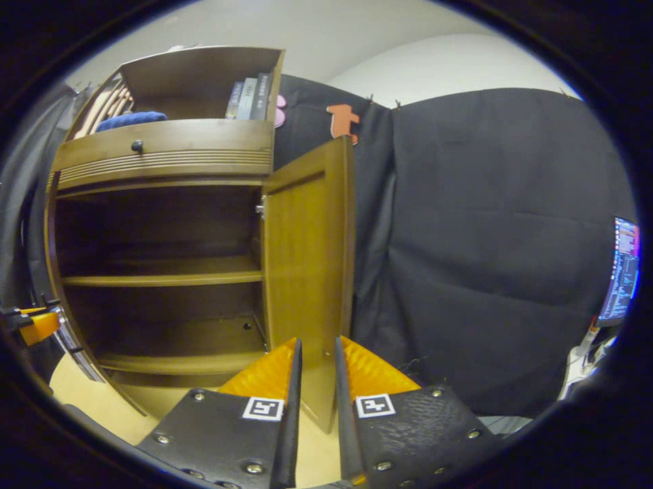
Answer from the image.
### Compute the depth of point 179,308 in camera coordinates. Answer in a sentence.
From the lens, point 179,308 is about 63.1 centimeters away.

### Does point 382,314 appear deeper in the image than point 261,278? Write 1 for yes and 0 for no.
1

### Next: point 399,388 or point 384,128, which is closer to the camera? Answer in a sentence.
Between point 399,388 and point 384,128, the one that comes first in depth is point 399,388.

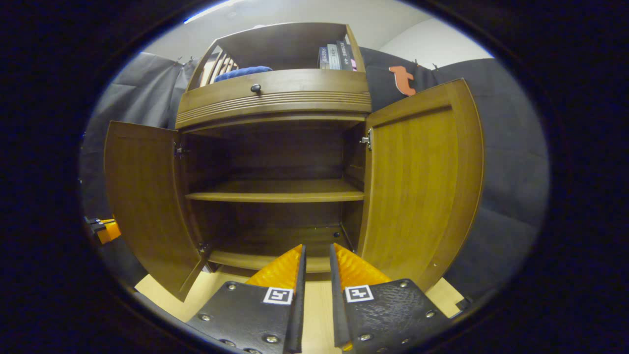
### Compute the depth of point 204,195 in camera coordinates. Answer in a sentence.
From the lens, point 204,195 is about 36.2 centimeters away.

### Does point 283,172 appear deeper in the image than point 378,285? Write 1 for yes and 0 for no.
1

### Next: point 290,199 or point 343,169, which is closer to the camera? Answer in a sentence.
Between point 290,199 and point 343,169, the one that comes first in depth is point 290,199.

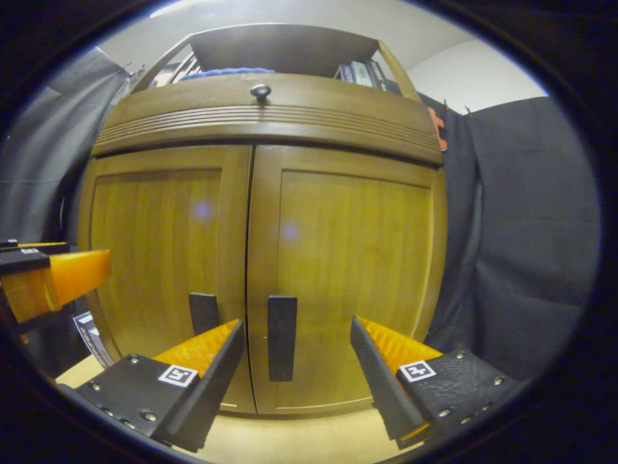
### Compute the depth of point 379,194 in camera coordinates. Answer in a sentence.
From the lens, point 379,194 is about 23.1 centimeters away.

